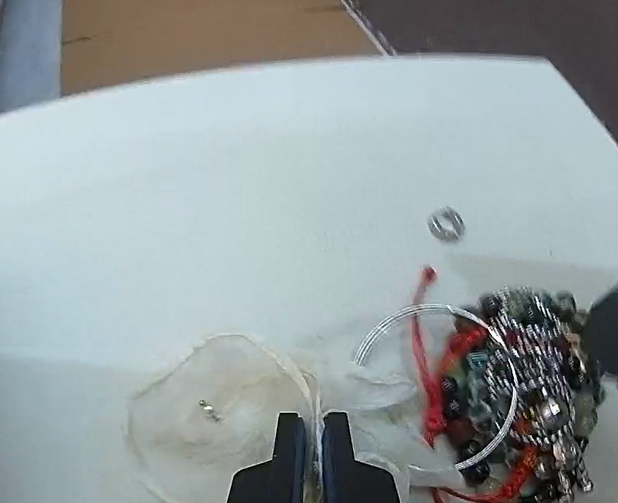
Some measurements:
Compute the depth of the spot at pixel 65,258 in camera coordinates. 144 millimeters from the camera.
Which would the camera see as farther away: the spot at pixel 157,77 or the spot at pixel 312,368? The spot at pixel 157,77.
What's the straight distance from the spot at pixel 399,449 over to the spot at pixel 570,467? approx 57 millimeters
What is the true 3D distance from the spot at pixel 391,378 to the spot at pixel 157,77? My estimate is 852 millimeters.
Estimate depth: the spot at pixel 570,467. Around 124 millimeters.
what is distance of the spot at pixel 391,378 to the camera Close to 143 millimeters.
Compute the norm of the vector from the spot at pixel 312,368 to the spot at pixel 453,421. Approximately 46 millimeters.
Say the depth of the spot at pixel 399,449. The depth is 131 millimeters.
